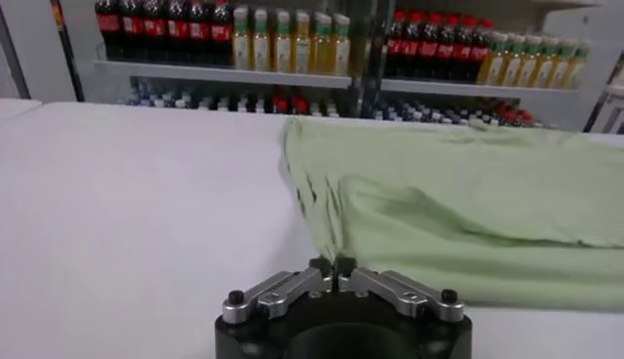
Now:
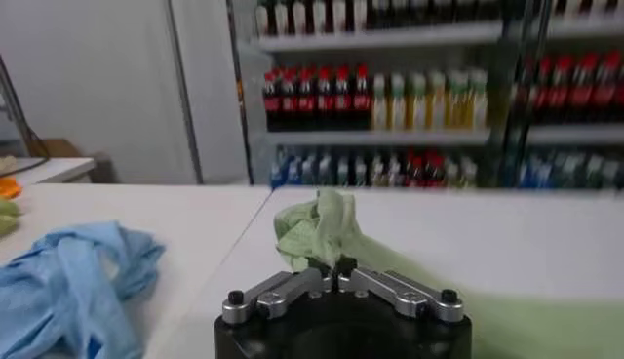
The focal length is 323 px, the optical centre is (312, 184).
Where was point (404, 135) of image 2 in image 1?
[268, 73]
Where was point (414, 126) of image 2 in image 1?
[279, 65]
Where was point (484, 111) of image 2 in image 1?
[346, 56]
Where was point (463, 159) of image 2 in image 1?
[328, 106]
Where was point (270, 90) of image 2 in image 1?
[104, 4]
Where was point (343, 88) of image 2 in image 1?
[198, 13]
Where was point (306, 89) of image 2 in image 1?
[152, 9]
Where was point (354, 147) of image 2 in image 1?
[220, 88]
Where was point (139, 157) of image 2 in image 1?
out of view
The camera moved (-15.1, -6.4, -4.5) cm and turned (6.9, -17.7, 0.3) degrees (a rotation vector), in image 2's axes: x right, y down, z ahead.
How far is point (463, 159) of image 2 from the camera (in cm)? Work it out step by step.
In image 1: (328, 106)
Lens distortion: small
Corrected for the turn = (328, 106) rotated by (-6.9, 17.7, -0.3) degrees = (431, 142)
Disparity in x = 431 - 463 = -32 px
Pixels from centre = 431 - 312 = 119 px
Depth = (focal length * move right - pixels from centre * move ahead) / disparity = (323 * (-15.1) - 119 * (-4.5)) / (-32) = (-4877.3 - (-535.5)) / (-32) = -4341.8 / (-32) = 135.7 cm
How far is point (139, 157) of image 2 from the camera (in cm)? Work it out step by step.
In image 1: out of view, so can't triangulate
Depth: about 220.9 cm
